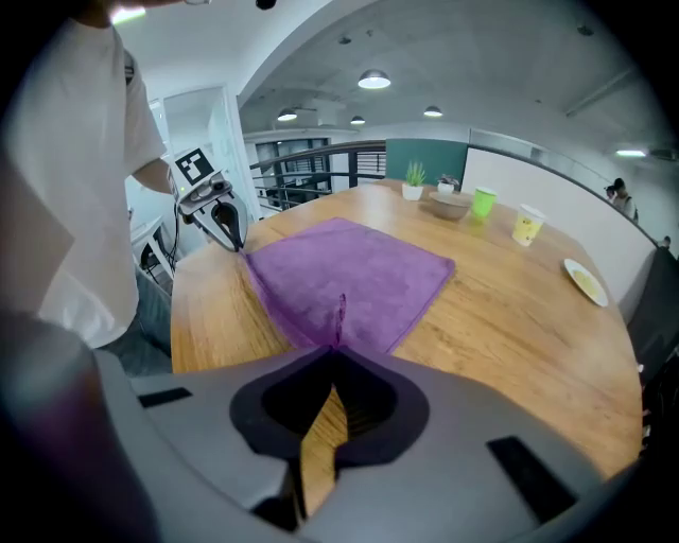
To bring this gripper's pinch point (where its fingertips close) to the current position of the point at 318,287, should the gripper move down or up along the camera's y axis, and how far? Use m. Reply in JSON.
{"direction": "up", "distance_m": 0.026}

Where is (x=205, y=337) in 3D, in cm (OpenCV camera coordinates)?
(-17.0, 9.0, 16.2)

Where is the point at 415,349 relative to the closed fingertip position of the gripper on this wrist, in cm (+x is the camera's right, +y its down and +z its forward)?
(8.3, 2.6, 3.0)

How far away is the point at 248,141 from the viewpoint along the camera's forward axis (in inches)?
143.65

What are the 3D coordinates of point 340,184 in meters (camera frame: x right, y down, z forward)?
(0.094, -2.622, 4.628)

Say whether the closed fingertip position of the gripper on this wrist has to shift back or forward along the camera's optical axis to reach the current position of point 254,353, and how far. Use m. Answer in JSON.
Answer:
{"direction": "forward", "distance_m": 0.041}

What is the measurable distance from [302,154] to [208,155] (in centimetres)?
149.7

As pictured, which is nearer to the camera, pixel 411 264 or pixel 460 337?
pixel 460 337

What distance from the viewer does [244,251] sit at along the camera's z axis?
0.317m

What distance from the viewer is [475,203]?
362 millimetres

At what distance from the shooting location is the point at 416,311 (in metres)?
0.170

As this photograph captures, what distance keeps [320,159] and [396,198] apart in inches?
221.32

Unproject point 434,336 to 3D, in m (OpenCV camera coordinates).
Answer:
(0.101, 0.071, 0.144)

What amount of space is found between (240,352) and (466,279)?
31.0cm

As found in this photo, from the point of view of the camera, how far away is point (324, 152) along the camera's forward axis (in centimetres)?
117.5

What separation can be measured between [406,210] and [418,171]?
0.527 ft

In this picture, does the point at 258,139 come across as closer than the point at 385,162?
No

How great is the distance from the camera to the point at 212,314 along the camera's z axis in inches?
7.53

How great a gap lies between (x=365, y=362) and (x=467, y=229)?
40.0 cm

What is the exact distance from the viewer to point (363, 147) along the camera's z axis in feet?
3.009

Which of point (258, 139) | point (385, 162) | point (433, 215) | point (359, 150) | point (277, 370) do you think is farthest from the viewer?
point (258, 139)

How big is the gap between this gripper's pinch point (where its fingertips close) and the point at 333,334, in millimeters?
55

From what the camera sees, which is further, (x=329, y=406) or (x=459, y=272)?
(x=459, y=272)

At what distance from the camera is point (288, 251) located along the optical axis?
0.294 metres

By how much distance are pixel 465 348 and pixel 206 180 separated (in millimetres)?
430

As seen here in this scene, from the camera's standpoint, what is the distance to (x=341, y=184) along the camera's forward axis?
4.607m

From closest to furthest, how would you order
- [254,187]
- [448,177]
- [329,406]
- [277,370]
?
1. [277,370]
2. [329,406]
3. [448,177]
4. [254,187]
